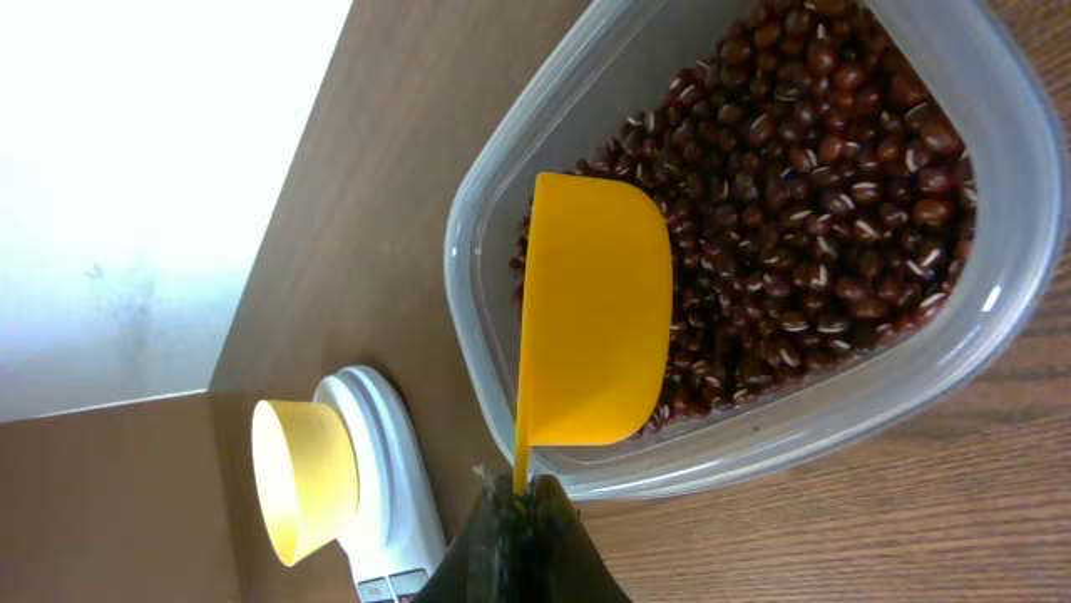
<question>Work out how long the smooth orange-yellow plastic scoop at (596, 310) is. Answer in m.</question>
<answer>Roughly 0.053 m at its longest.</answer>
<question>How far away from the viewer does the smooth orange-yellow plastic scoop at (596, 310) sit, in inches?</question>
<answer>I'd estimate 3.9 in.</answer>
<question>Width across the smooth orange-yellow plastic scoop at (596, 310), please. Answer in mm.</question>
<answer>Somewhere near 28 mm.</answer>
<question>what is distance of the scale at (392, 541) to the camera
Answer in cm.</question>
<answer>The depth is 38.3 cm.</answer>
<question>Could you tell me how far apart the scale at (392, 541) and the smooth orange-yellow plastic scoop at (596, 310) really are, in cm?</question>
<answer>approx 34.7 cm</answer>
